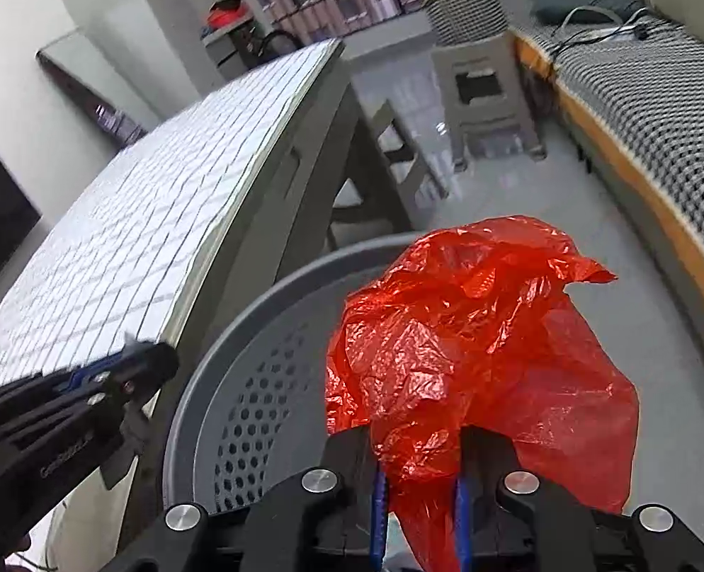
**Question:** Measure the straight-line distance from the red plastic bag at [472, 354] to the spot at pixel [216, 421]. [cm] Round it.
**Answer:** 23

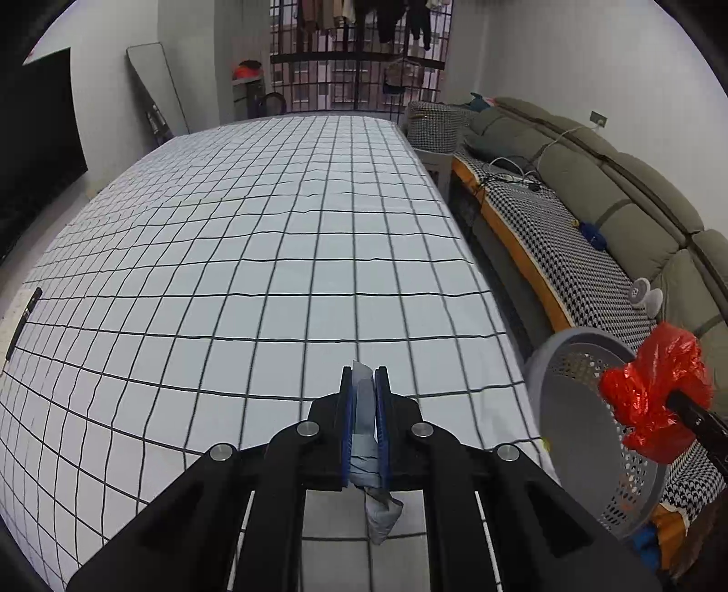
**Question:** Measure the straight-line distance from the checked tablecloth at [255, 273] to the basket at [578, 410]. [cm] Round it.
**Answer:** 48

